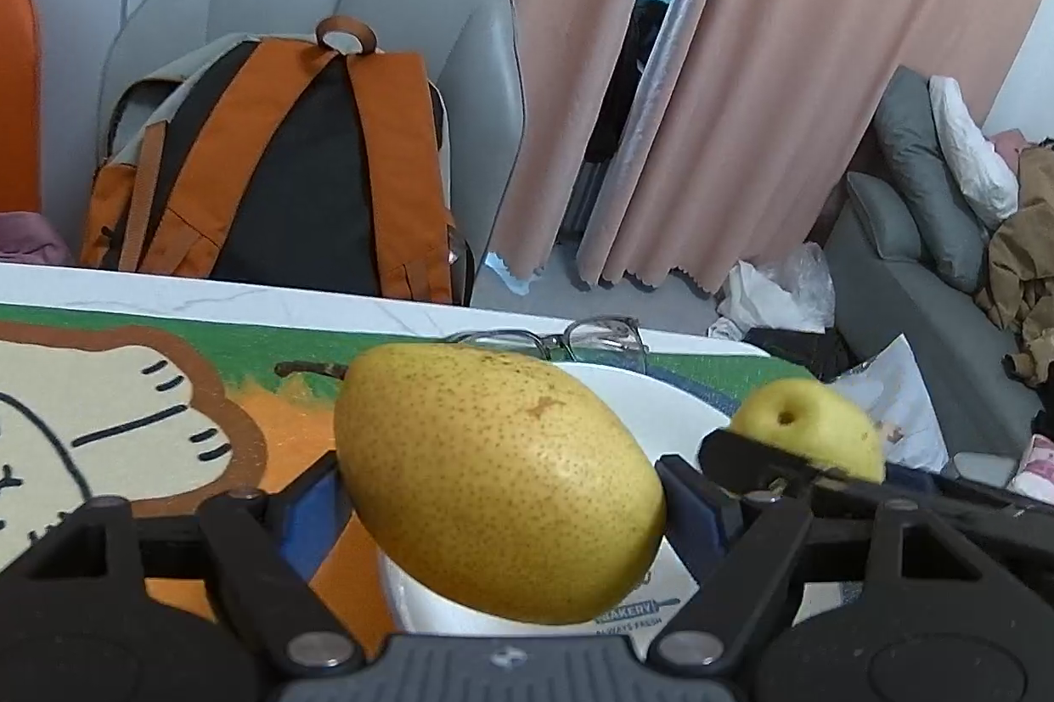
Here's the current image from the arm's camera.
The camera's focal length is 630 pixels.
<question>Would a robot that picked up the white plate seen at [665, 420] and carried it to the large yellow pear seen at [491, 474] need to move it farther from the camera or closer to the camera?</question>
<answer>closer</answer>
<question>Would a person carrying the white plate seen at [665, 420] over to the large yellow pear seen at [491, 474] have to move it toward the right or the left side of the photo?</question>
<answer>left</answer>
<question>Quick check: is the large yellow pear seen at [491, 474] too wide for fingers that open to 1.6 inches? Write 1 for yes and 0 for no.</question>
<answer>1</answer>
